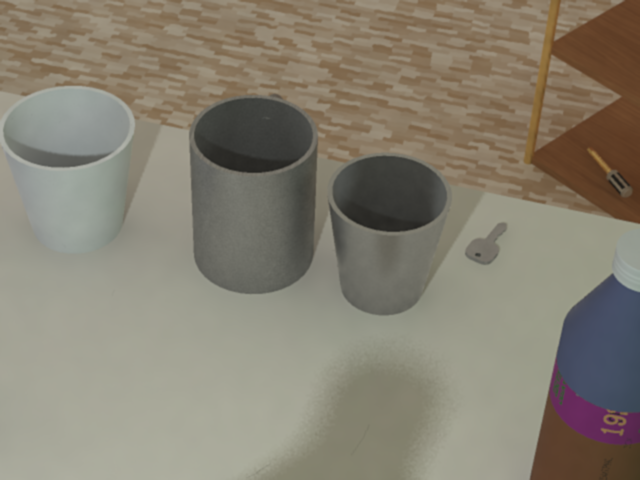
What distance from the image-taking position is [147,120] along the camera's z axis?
2.184 meters

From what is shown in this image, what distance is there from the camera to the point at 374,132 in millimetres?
2180

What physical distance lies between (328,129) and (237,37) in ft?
0.908

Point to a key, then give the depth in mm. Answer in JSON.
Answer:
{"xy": [485, 246], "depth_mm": 946}

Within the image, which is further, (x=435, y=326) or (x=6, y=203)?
(x=6, y=203)

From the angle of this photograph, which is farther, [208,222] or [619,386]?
[208,222]

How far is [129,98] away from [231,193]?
55.18 inches

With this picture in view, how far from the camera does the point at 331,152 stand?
2143mm

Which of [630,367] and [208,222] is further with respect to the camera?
[208,222]

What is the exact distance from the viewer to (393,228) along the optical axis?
921mm

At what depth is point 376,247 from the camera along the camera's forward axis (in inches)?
33.42

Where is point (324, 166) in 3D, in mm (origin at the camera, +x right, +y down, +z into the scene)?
(3, -52, 1005)

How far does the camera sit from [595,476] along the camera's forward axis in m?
0.733

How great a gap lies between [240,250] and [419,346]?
125 mm

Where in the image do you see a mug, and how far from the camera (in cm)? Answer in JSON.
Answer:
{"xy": [253, 210], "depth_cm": 86.2}

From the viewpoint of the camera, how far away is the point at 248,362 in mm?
869

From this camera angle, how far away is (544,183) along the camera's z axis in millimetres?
2106

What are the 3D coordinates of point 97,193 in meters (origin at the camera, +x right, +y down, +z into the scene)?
(-0.139, -0.029, 0.894)

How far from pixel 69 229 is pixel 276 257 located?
13.5 centimetres
